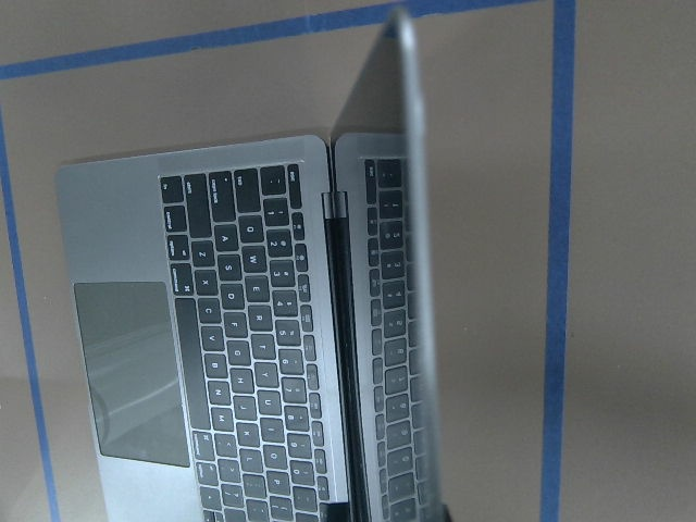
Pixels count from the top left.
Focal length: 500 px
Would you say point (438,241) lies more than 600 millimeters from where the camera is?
nope
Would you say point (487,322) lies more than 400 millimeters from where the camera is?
nope
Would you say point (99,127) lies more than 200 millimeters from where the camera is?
yep
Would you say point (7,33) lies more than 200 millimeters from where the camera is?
yep
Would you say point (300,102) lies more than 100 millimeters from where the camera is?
yep
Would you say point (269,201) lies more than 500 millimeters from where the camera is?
nope
